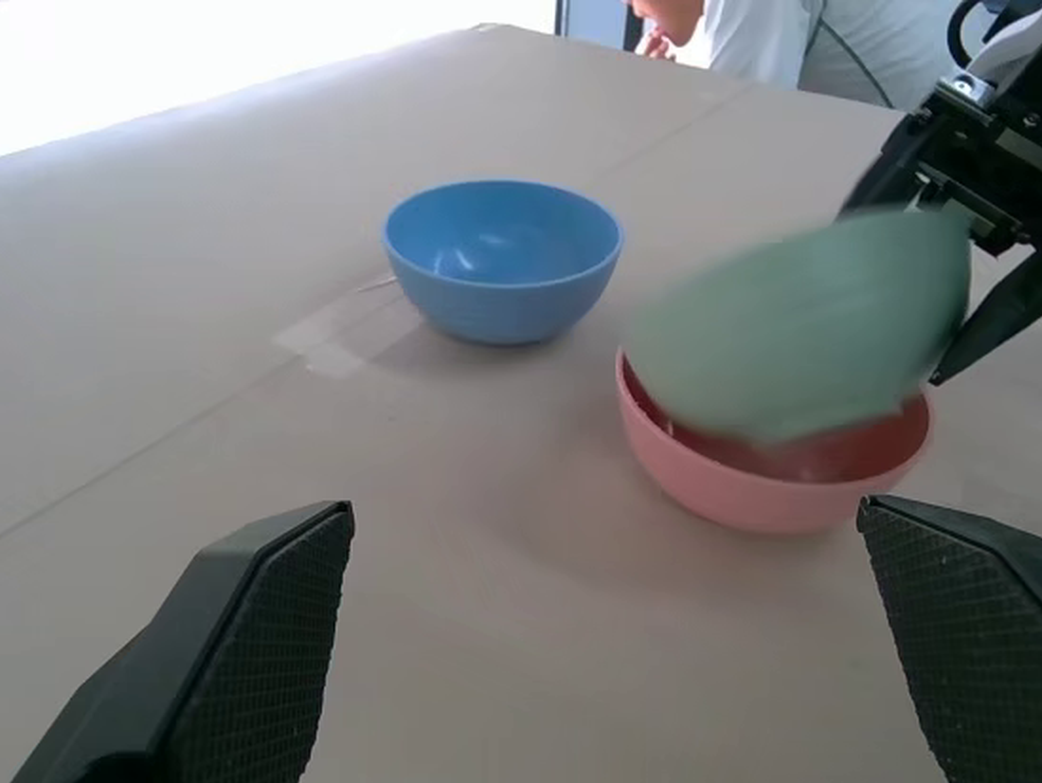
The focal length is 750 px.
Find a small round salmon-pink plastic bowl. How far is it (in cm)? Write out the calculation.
Location: (732, 482)
Opposite edges: (627, 432), (906, 473)
Size in the image = √((906 − 627)² + (473 − 432)²) = 282 px
True size ≈ 10.5 cm
Distance = focal length × true size ÷ size in the image = 750 × 10.5 ÷ 282 = 27.9 cm
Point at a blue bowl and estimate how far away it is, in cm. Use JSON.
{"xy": [504, 260], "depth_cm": 44.9}
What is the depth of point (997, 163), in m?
0.245
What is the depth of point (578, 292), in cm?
37.5
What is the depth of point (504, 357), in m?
0.403
